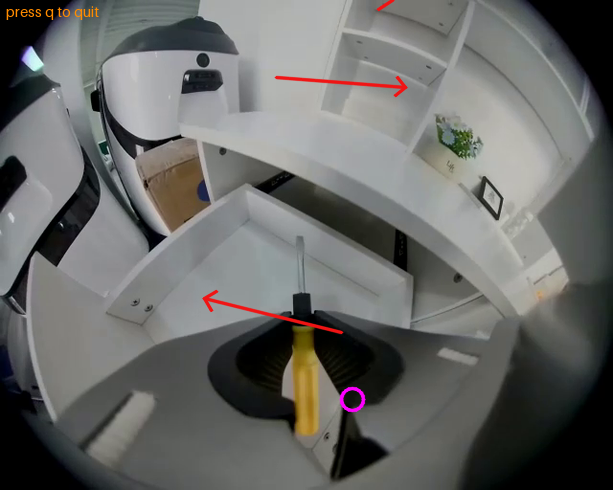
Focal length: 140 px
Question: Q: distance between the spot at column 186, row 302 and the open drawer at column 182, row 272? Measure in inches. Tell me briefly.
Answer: Estimated: 2.1 in.

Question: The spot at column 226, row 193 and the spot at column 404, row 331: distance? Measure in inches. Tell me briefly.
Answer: roughly 12.3 in

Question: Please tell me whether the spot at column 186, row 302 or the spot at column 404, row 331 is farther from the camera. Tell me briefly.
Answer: The spot at column 186, row 302, I'd say.

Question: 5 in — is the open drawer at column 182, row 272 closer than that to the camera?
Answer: no

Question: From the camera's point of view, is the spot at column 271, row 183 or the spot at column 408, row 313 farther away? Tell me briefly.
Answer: That's the spot at column 271, row 183.

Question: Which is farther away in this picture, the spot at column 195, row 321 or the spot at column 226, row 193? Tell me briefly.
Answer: I'd go with the spot at column 226, row 193.

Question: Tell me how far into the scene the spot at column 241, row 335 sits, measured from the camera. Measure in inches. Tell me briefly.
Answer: Somewhere near 2.5 in.

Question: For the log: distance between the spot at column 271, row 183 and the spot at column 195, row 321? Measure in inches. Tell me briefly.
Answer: Best guess: 13.8 in.

